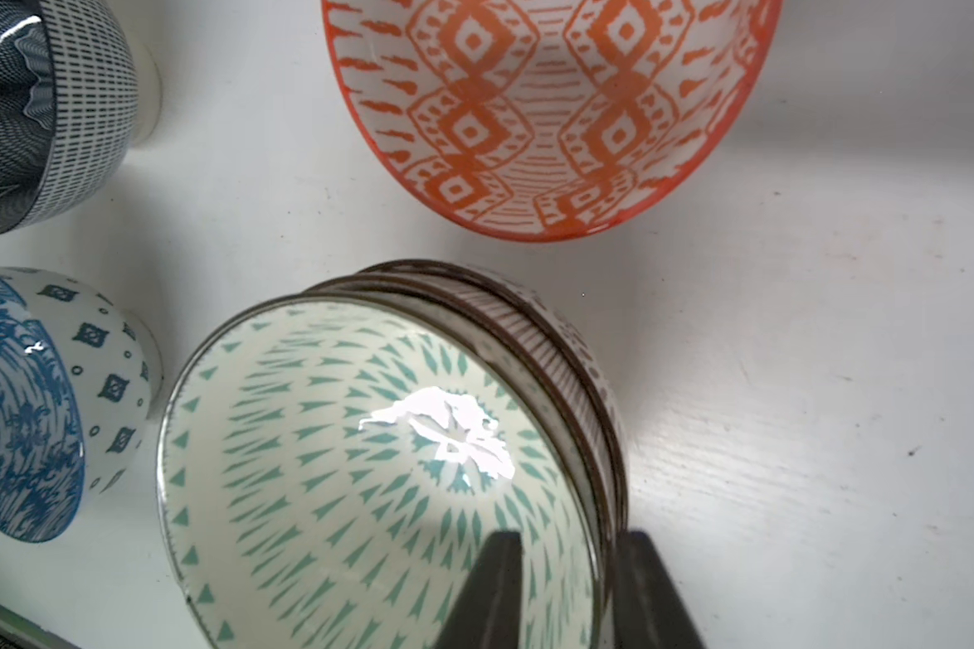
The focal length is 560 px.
Operator: How far is the top bowl at [6, 72] beyond where the jaws currently end, along the gripper axis (meters)? Leave out the unit.
Robot: 0.188
Operator: which direction should the robot hand go, and how much, to face the top bowl at [6, 72] straight on
Answer in meters. Leave out the unit. Use signs: + is right and down.
Robot: -0.244, -0.041
